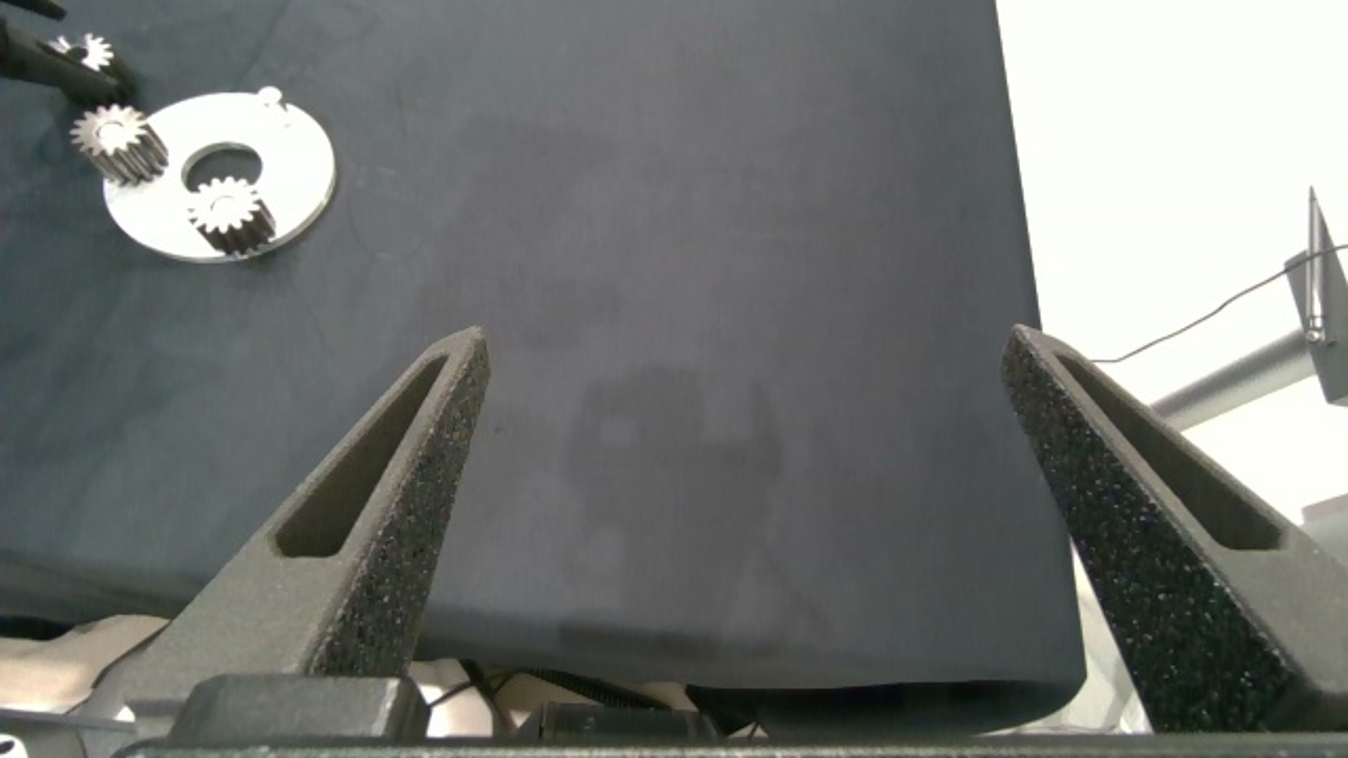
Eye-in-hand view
The silver planetary gear near (x=232, y=220) has a depth from the camera of 16in.
